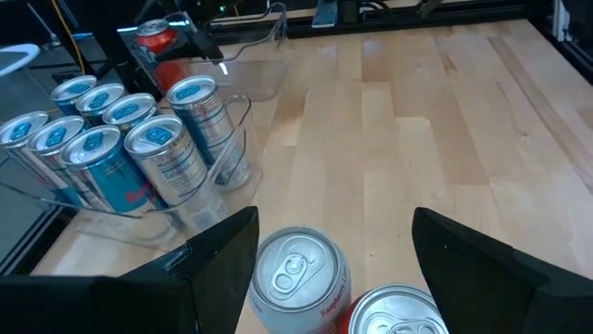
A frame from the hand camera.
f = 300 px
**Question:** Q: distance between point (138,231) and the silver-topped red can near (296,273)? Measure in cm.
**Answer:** 23.3 centimeters

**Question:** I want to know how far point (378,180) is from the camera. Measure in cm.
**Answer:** 36.4 centimeters

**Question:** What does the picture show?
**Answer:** A black gripper is over a light wooden table near two drink cans, with a clear bin full of silver and blue cans on the left.

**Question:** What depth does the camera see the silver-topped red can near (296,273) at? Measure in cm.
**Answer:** 17.3 centimeters

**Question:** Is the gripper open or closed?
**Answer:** The gripper is open, with a gap between its two black fingers.

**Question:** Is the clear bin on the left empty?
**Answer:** No, it holds several cans.

